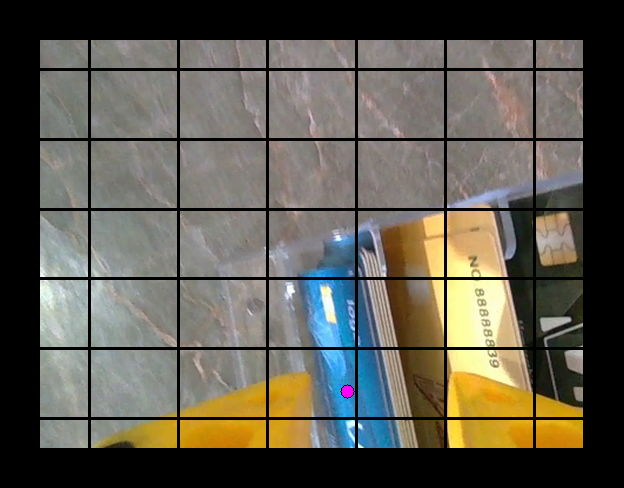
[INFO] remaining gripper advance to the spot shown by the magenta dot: 2.8 cm
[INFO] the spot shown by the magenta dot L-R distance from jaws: Left: 1.0 cm
